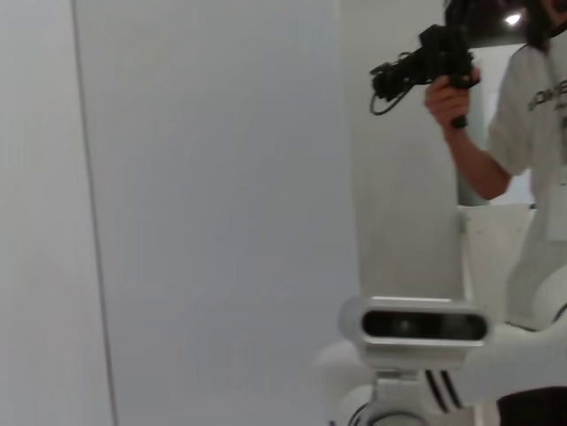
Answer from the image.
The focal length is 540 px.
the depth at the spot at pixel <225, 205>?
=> 79.4 centimeters
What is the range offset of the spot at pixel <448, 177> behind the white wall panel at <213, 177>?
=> 96.8 centimeters
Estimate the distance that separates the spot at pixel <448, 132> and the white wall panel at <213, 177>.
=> 49.7 centimeters
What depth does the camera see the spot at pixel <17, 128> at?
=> 65.7 centimeters
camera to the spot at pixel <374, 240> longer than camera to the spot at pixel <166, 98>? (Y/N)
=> Y
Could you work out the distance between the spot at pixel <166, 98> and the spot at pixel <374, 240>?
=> 111.7 centimeters
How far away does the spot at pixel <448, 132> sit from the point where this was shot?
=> 103.7 centimeters
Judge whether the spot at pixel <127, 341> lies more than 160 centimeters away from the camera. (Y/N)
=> N
